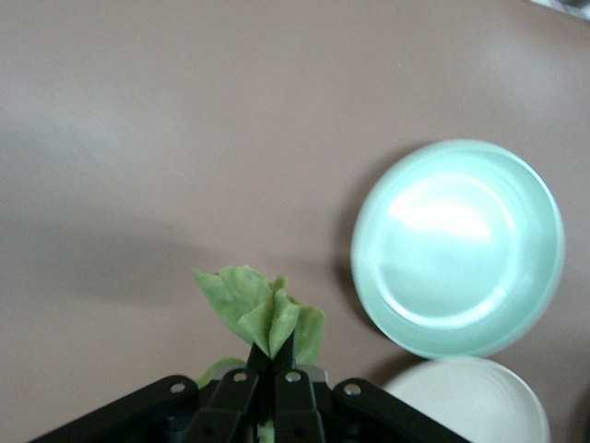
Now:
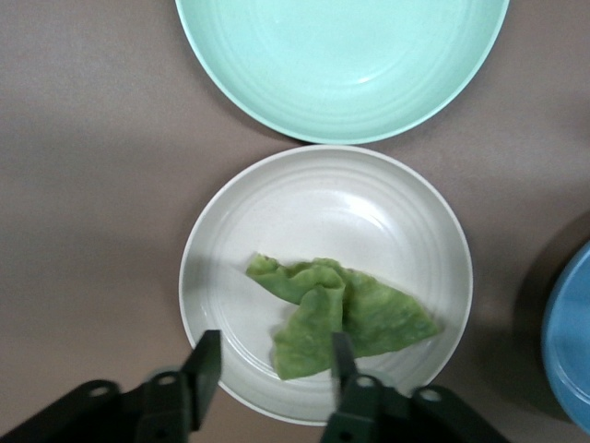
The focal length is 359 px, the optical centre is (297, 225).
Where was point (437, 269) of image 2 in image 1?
[518, 423]
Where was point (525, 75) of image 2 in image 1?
[564, 288]
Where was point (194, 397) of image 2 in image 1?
on the gripper
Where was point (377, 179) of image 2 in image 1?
[478, 371]
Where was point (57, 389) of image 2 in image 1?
out of view
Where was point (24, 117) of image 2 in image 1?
[231, 348]
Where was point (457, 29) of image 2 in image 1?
[523, 272]
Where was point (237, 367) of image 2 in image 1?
out of view
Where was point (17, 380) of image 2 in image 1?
out of view
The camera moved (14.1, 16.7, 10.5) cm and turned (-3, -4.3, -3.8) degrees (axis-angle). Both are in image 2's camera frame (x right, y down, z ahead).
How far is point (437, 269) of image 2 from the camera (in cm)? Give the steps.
Same point in image 1: (518, 423)
Lens distortion: small
Without the rotation = (518, 423) rotated by (3, 4.3, 3.8) degrees = (536, 423)
Disparity in y = 423 - 269 = 154 px
Pixels from centre = 423 - 225 = 198 px
Depth = (focal length * move down - pixels from centre * move ahead) / disparity = (359 * 16.7 - 198 * 10.5) / 154 = (5995.3 - 2079) / 154 = 3916.3 / 154 = 25.4 cm
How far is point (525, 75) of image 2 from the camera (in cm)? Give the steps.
Same point in image 1: (564, 288)
Lens distortion: small
Without the rotation = (564, 288) rotated by (3, 4.3, 3.8) degrees = (601, 291)
Disparity in y = 291 - 75 = 216 px
Pixels from centre = 291 - 225 = 66 px
Depth = (focal length * move down - pixels from centre * move ahead) / disparity = (359 * 16.7 - 66 * 10.5) / 216 = (5995.3 - 693) / 216 = 5302.3 / 216 = 24.5 cm
